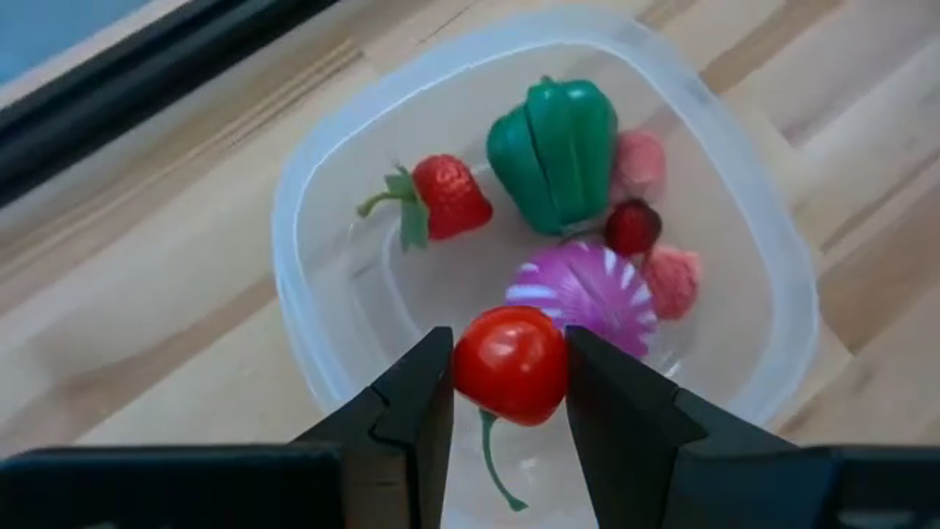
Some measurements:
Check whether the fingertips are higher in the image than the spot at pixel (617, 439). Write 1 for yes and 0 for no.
1.
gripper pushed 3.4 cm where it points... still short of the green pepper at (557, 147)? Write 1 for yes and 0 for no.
1
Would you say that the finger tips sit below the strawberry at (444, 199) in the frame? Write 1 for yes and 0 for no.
1.
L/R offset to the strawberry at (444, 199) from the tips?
The left/right gap between the gripper fingers and the strawberry at (444, 199) measures 2.1 cm left.
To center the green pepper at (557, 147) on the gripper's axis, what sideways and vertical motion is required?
The sideways and vertical offset from the gripper's axis to the green pepper at (557, 147) is 1.9 cm right and 3.8 cm up.
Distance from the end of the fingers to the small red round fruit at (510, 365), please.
The gap from the gripper tips to the small red round fruit at (510, 365) is around 1.7 cm.
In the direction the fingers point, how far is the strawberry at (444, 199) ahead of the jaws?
The fingertips would draw even with the strawberry at (444, 199) after a forward move of 7.6 cm.
